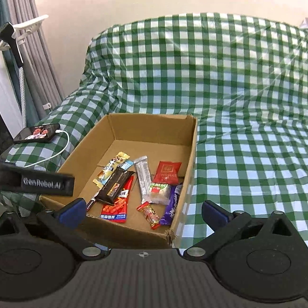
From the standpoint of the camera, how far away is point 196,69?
2.208ft

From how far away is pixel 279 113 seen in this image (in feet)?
2.054

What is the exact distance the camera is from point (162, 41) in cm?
64.9

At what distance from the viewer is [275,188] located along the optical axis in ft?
1.288

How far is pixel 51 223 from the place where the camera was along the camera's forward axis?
71 mm

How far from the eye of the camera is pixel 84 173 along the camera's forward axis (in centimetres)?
45.9

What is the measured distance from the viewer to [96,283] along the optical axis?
0.039 meters

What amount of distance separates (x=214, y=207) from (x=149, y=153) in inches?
16.83

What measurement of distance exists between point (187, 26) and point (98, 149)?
0.618 m

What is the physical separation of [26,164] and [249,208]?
559mm

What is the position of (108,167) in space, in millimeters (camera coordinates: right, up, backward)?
(-123, -36, -465)

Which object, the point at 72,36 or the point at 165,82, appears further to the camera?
the point at 72,36

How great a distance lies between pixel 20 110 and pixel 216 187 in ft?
3.598

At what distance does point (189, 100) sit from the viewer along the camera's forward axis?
2.400 feet

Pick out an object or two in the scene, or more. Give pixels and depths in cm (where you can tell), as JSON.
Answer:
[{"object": "silver wrapper", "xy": [142, 176], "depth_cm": 44.9}, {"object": "phone", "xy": [37, 133], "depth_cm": 43.7}, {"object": "orange-red pouch", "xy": [118, 206], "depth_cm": 38.6}, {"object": "purple bar", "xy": [172, 206]}, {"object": "red sachet", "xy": [168, 172], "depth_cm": 40.1}, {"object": "green checked cloth", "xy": [253, 118], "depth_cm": 64.0}]

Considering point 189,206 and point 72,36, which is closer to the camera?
point 189,206

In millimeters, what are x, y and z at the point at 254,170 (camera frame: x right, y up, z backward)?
(295, -45, -459)

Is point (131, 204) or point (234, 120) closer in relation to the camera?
point (131, 204)
